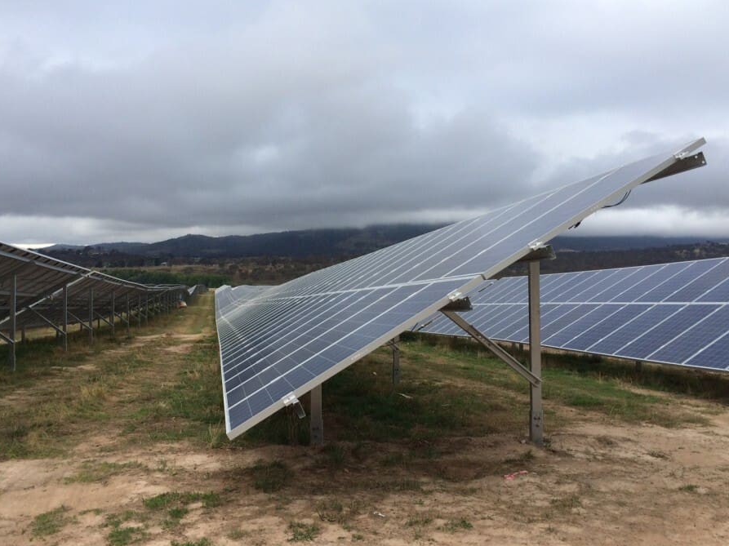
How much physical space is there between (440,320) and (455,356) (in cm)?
722

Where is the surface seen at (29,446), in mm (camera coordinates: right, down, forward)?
(-6736, 3484, 11450)

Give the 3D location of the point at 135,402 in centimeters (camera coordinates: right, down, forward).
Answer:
(-645, 366, 1610)

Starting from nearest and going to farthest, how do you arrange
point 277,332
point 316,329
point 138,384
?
point 316,329 < point 277,332 < point 138,384

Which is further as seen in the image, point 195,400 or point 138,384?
point 138,384

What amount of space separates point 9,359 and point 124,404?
12193mm

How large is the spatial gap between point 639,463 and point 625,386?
937 cm

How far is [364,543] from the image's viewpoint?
6.81 meters

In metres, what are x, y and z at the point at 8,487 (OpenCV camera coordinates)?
(-5.70, 3.44, 9.12)

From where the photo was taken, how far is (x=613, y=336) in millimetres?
20742

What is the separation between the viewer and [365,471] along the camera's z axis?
9.56 m

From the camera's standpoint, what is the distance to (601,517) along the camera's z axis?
7.66 metres

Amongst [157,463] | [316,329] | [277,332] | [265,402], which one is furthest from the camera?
[277,332]

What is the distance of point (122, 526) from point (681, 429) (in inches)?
446

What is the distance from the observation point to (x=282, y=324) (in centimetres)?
1698

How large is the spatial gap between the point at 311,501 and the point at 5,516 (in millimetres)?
4256

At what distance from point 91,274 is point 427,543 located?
26.7 meters

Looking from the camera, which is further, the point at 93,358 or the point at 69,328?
the point at 69,328

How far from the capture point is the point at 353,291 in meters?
16.6

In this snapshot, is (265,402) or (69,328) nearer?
(265,402)

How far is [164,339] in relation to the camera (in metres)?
38.6

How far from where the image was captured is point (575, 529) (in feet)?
23.7

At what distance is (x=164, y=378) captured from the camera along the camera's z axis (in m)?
21.0
